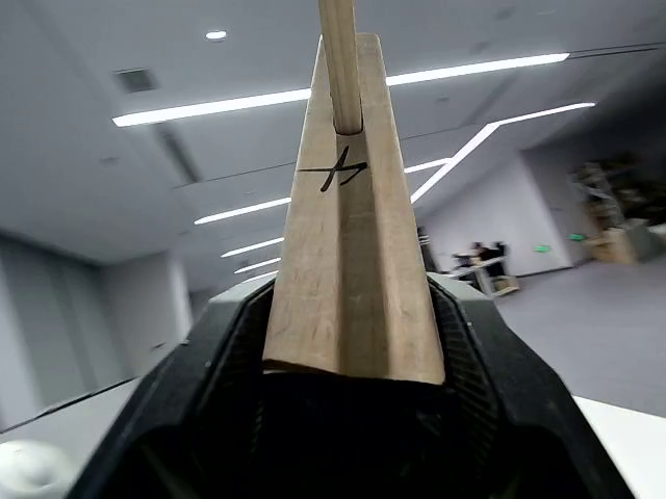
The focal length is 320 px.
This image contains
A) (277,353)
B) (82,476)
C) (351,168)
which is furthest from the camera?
(351,168)

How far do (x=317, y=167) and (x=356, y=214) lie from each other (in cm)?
2.6

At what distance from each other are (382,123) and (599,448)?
116 millimetres

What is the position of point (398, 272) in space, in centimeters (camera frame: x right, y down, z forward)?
(1.4, 0.2, 8.4)

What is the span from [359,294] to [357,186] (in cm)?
4.1

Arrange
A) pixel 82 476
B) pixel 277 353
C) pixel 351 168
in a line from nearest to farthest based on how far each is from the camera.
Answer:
pixel 82 476 < pixel 277 353 < pixel 351 168

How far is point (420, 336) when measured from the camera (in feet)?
0.24

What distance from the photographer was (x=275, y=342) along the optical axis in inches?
2.86

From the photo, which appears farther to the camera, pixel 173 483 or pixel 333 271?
pixel 333 271

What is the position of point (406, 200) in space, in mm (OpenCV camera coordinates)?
(20, -21, 103)

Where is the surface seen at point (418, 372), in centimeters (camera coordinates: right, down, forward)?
(1.6, 2.3, 6.8)

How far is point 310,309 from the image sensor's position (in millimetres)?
78

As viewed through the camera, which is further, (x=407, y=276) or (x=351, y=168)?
(x=351, y=168)

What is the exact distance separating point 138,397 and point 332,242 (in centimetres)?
5.7

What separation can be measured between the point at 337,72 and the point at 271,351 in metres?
0.09

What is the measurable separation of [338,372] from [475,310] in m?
0.03

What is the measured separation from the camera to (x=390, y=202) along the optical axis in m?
0.10

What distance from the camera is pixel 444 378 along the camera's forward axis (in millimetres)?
70

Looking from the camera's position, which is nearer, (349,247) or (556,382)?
(556,382)

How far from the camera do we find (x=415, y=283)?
8.2 centimetres

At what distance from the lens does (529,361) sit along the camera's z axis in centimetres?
6.0

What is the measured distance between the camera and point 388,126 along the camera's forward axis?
0.404 ft

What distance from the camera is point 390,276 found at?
0.273 ft
